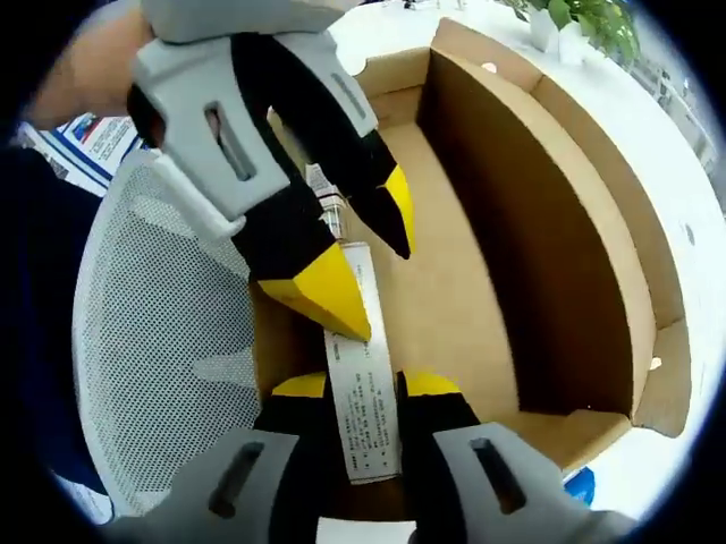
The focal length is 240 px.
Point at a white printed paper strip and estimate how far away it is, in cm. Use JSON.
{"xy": [363, 397], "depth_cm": 9.3}
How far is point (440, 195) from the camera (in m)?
0.185
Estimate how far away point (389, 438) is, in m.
0.084
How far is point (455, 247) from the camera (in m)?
0.167
